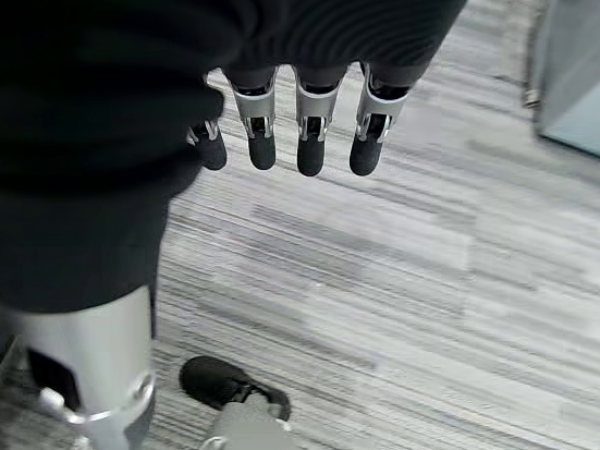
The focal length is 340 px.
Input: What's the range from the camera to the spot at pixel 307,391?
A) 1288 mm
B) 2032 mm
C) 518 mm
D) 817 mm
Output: C
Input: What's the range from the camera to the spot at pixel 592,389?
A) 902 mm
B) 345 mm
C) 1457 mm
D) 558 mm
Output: D
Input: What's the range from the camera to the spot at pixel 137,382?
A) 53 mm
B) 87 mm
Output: B
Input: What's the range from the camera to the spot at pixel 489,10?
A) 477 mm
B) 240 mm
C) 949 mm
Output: C
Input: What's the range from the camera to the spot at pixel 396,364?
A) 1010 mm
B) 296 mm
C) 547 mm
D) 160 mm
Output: C
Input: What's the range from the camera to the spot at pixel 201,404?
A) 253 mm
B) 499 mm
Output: B
